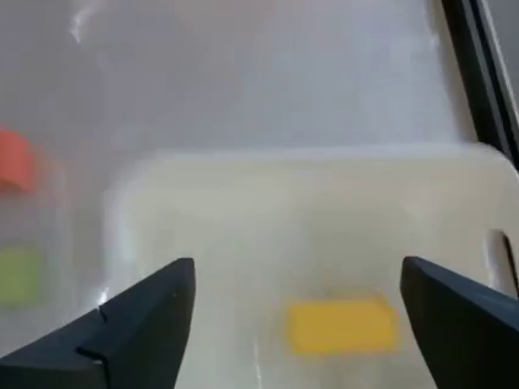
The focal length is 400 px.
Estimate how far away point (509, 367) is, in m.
0.07
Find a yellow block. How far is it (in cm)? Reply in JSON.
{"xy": [337, 328], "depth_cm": 23.7}
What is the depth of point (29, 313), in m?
0.22
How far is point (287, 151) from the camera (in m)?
0.27
